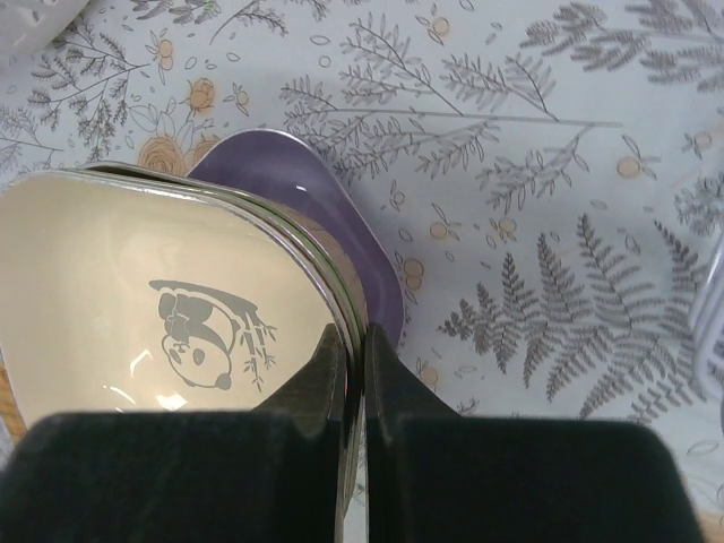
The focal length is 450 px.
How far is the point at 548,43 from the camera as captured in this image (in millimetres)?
194

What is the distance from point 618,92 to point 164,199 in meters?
0.189

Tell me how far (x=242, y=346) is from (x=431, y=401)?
109 millimetres

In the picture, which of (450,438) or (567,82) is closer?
(450,438)

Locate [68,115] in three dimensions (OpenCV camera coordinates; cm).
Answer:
(-20.8, -11.3, 31.0)

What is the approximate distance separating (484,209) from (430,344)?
0.252ft

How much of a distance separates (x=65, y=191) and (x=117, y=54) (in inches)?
7.40

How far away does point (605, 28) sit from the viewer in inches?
7.30

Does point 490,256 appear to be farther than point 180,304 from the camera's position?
Yes

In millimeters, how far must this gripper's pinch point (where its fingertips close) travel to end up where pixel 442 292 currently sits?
95

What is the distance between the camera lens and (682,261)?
0.625ft

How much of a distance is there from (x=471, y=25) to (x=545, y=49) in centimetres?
3.6

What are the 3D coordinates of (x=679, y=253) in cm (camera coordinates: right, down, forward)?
(13.7, -1.0, 19.0)

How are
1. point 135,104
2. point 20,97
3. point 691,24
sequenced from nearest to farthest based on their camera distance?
point 691,24
point 135,104
point 20,97

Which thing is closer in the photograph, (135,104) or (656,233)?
(656,233)

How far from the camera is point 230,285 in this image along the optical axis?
16.6 centimetres

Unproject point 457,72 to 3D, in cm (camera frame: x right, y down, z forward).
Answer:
(4.5, -9.7, 21.0)

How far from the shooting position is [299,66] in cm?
23.9

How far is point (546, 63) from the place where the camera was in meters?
0.196

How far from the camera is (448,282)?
0.757 ft

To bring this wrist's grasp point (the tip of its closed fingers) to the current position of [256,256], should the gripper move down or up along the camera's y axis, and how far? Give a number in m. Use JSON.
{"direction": "up", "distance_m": 0.026}

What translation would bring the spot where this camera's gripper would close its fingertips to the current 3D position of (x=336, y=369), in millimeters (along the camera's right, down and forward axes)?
(-5, 2, -47)

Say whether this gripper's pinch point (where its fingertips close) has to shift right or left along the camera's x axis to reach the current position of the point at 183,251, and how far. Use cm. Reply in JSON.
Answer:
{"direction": "left", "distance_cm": 6.6}

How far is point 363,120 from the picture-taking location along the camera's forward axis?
0.761 feet

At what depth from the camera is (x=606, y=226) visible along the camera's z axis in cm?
19.9

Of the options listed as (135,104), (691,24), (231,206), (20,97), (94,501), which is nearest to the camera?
(94,501)

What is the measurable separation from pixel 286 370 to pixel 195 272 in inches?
2.02
